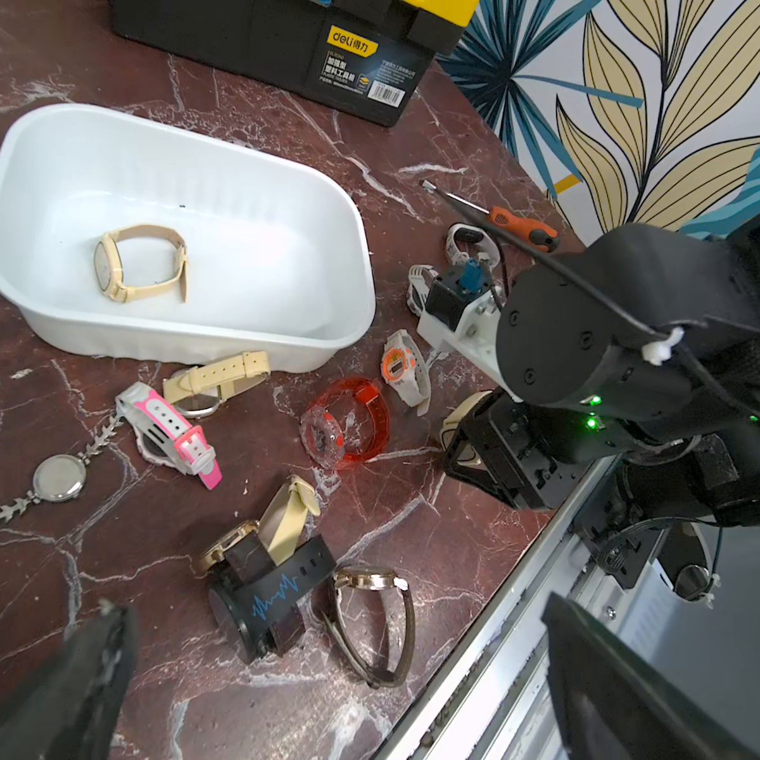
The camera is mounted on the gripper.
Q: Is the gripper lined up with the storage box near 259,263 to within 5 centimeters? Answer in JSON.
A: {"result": false}
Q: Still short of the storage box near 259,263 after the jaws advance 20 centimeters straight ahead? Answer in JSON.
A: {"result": true}
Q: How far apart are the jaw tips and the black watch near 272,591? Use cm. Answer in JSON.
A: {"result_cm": 14.0}
